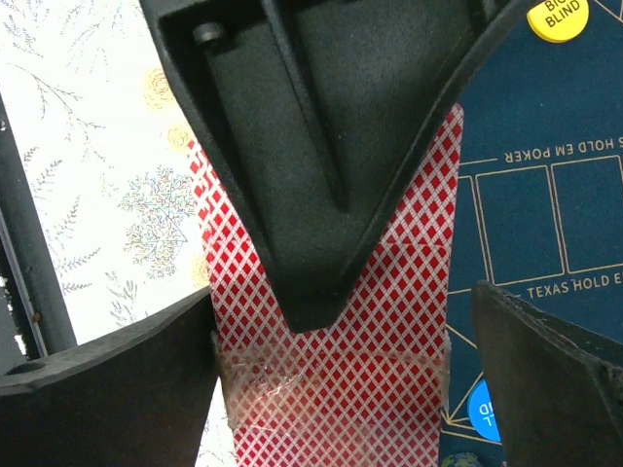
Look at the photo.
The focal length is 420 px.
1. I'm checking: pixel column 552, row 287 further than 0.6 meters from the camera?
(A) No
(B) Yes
(A)
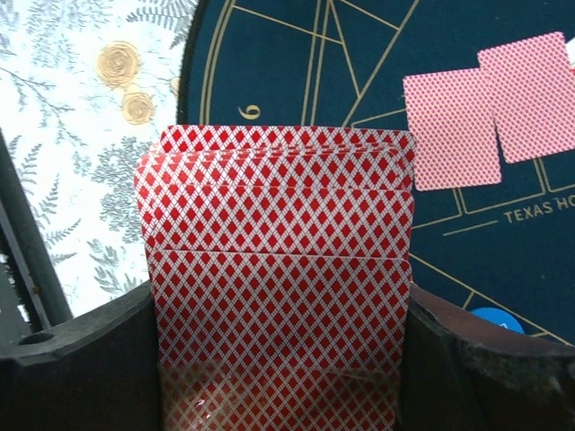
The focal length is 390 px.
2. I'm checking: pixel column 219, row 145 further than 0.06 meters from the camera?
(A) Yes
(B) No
(A)
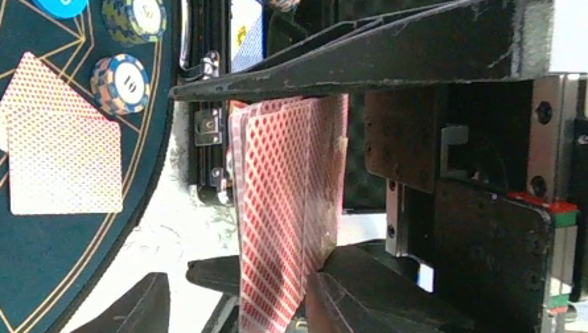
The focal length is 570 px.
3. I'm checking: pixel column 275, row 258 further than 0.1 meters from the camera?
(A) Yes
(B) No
(A)
